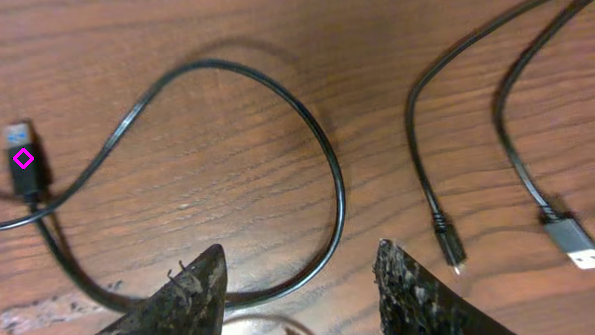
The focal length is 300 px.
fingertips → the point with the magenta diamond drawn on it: 0.177 meters
